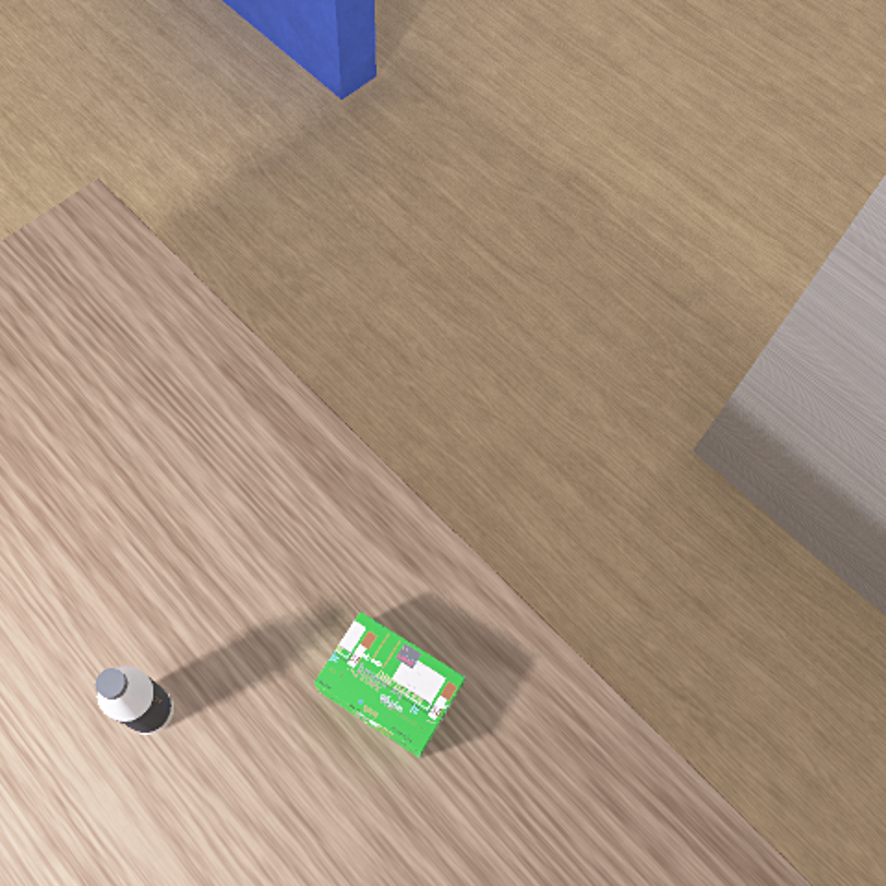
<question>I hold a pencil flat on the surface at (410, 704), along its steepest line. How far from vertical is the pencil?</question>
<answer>90 degrees</answer>
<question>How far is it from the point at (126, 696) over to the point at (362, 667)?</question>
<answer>0.265 m</answer>
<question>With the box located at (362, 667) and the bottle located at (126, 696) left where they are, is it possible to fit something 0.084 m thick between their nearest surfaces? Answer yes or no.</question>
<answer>Yes</answer>
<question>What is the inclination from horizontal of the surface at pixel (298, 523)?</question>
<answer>0 degrees</answer>
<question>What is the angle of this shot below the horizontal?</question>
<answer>65 degrees</answer>
